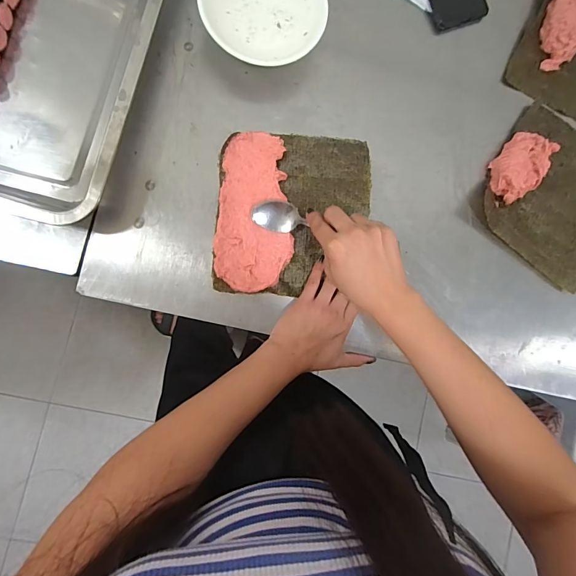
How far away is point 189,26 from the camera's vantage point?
0.42m

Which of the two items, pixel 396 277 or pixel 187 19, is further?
pixel 187 19

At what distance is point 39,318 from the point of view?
3.674 feet

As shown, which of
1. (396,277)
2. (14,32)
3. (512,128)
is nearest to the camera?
(396,277)

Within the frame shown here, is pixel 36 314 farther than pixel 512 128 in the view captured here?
Yes

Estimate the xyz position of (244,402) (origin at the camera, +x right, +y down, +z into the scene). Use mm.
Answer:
(-41, 106, 371)

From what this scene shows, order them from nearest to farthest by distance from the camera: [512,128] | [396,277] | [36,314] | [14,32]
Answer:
[396,277] < [14,32] < [512,128] < [36,314]

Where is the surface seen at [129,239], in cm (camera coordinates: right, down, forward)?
(-18.0, -5.7, 42.2)

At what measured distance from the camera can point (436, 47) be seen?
1.561 ft

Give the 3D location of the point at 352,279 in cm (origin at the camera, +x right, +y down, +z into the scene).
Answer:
(6.2, -0.9, 35.8)

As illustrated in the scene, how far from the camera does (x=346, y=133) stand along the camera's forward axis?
458 mm

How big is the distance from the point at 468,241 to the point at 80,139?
486 mm

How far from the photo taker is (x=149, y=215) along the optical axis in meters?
0.43

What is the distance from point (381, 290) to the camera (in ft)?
1.16

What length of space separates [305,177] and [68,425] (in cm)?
112.2

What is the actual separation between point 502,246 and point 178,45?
1.571ft

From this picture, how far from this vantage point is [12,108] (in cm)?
40.6

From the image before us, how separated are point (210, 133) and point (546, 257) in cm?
46.3

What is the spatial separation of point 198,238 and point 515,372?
1.432ft

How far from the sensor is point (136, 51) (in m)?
0.37

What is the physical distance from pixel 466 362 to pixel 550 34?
0.47 metres

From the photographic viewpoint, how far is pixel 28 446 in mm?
1150

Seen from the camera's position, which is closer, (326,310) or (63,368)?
(326,310)
